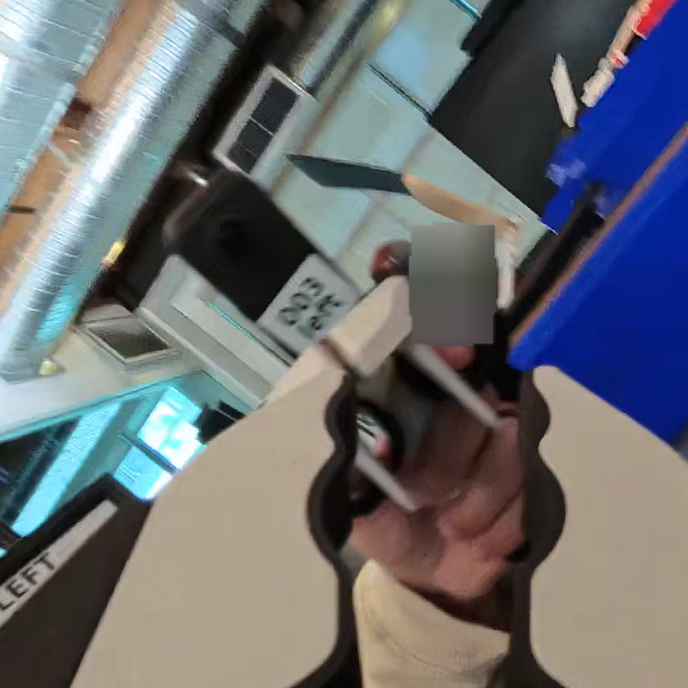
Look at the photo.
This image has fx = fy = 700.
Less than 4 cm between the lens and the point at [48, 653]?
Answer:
No.
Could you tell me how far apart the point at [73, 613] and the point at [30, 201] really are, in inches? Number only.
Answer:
177.2
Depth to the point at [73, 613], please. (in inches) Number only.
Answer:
3.1
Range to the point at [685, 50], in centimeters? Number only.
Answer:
81.7
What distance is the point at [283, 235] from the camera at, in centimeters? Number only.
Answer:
31.0
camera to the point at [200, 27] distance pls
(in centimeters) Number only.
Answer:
348.8
